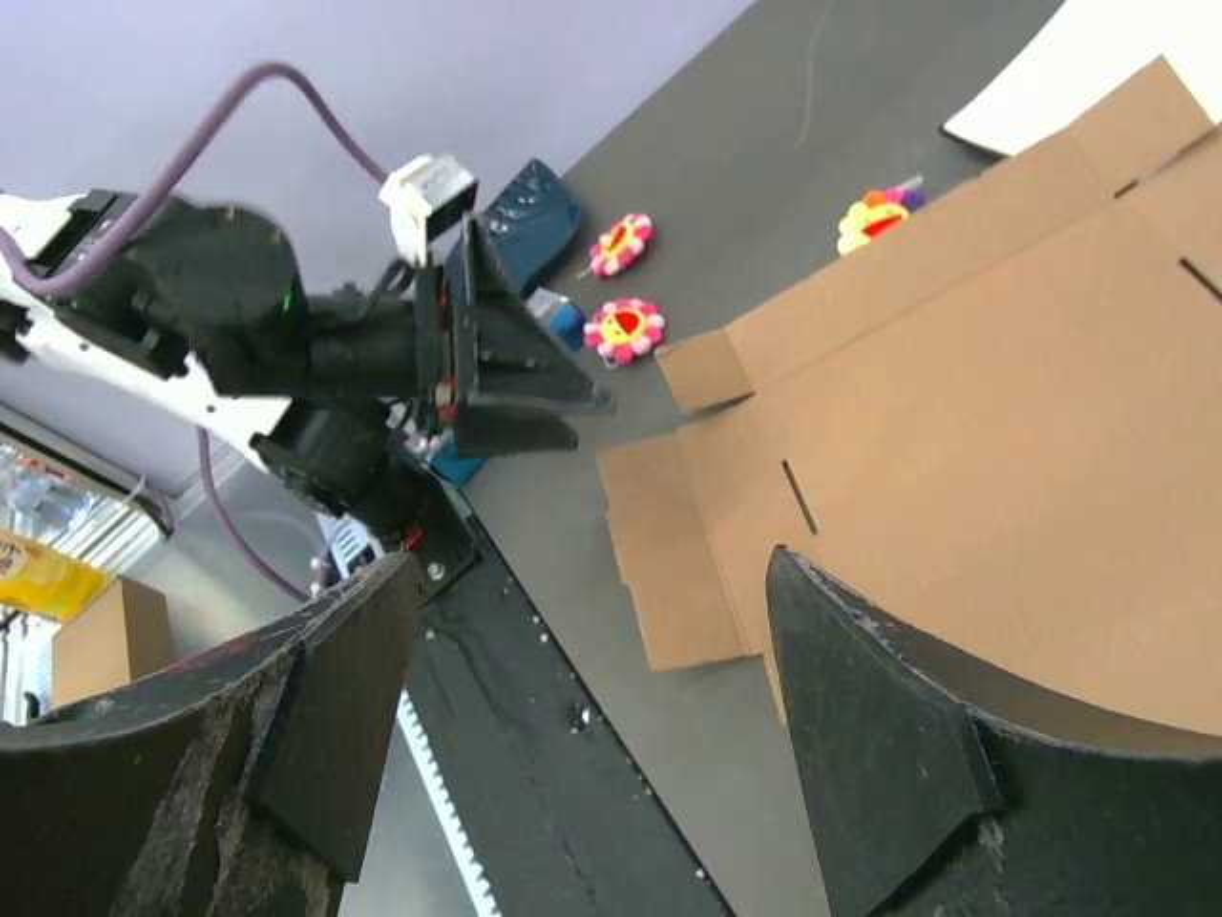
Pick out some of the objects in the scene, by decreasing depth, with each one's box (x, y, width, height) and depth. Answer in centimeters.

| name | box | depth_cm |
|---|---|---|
| yellow bottle | [0, 529, 107, 94] | 74.9 |
| colorful flower toy | [588, 212, 65, 65] | 67.5 |
| brown cardboard box | [52, 577, 124, 130] | 66.3 |
| colorful flower toy | [584, 298, 80, 69] | 62.3 |
| colorful flower toy | [836, 176, 90, 80] | 55.6 |
| white paper sheet | [943, 0, 279, 155] | 54.6 |
| brown cardboard box | [600, 61, 622, 673] | 45.4 |

